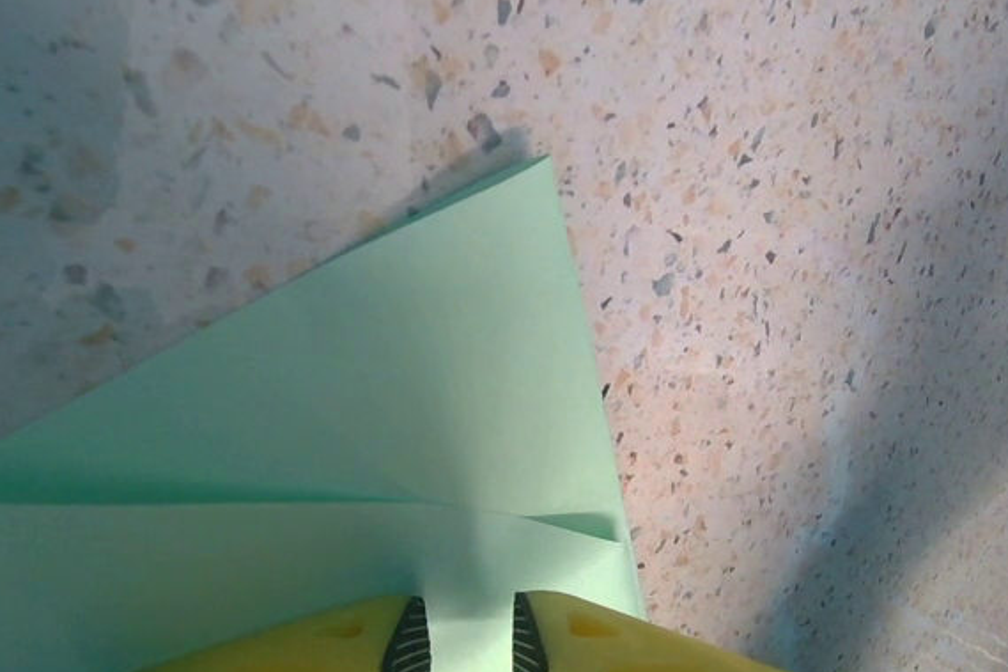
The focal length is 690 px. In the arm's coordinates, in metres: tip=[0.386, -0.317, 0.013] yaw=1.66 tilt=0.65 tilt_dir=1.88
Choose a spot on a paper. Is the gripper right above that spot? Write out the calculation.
Paper: pixel (22, 607)
Spot straight below the gripper: (450, 609)
Gap right in the picture ≈ -0.047 m
Gap up in the picture ≈ 0.021 m
Picture right, in the arm's axes = (cos(yaw), sin(yaw)) = (cos(1.66), sin(1.66)) = (-0.089, 0.996)
Picture up, in the arm's axes = (-sin(yaw), cos(yaw)) = (-0.996, -0.089)
Move = gap right × picture right + gap up × picture up = -0.047 × (-0.089, 0.996) + 0.021 × (-0.996, -0.089) = (-0.017, -0.049) m
Goal = tip + move = (0.386, -0.317) + (-0.017, -0.049) = (0.369, -0.366) m
Distance to move = √((-0.017)² + (-0.049)²) = 0.052 m
Lined up (within 0.02 m)? 0.052 ≥ 0.02, so no
